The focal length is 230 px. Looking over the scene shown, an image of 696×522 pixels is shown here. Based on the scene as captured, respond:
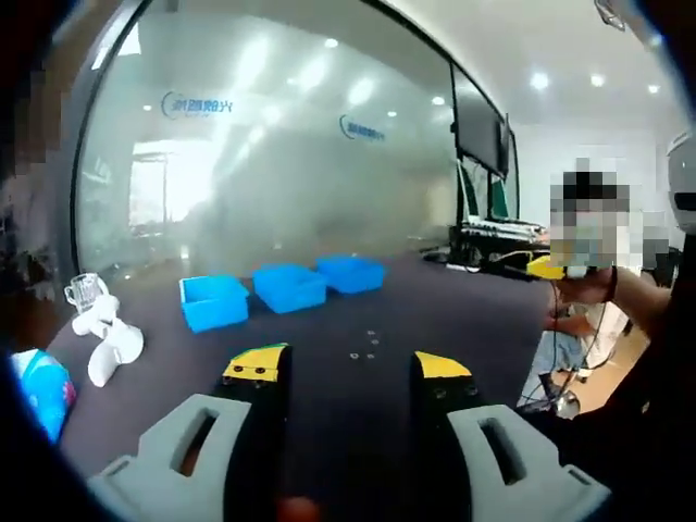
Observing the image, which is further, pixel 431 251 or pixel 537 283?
pixel 431 251

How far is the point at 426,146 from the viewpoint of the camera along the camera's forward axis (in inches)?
43.55

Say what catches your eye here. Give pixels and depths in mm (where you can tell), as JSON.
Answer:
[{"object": "dark table", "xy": [326, 381], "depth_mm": 242}, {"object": "frosted glass wall", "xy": [272, 163]}, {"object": "person", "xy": [609, 315]}, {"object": "blue packet", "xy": [44, 392]}]

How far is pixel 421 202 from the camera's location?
44.56 inches

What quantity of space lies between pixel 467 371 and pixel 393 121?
108.8cm

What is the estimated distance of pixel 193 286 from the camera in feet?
1.357

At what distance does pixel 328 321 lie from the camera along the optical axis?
40.9cm

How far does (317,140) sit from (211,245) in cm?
48.7

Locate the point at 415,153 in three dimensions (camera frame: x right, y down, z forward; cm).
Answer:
(30.9, -50.6, 105.7)

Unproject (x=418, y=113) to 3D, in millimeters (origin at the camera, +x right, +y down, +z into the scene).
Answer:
(340, -752, 1037)

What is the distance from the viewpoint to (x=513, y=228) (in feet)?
2.283

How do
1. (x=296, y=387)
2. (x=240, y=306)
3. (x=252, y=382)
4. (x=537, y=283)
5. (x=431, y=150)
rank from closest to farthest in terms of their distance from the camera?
(x=252, y=382) → (x=296, y=387) → (x=240, y=306) → (x=537, y=283) → (x=431, y=150)

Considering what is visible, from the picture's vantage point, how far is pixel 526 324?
0.335 metres

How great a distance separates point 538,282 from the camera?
58.1cm

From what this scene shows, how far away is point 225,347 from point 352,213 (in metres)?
0.678

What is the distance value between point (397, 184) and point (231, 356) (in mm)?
939

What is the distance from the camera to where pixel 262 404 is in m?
0.063

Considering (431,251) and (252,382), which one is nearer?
(252,382)
